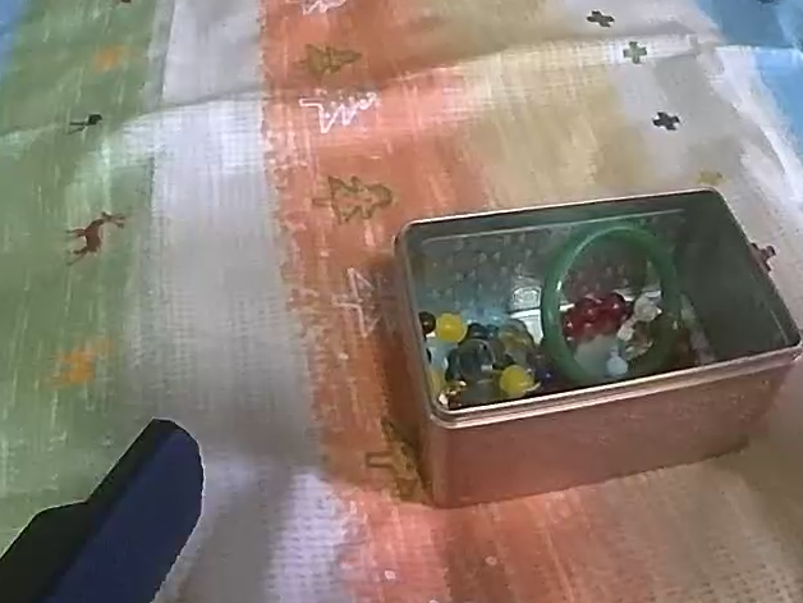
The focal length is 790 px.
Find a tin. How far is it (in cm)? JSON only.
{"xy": [606, 438], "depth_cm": 27.5}
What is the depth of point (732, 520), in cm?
29.0
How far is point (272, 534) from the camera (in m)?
0.261
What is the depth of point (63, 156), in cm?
38.3
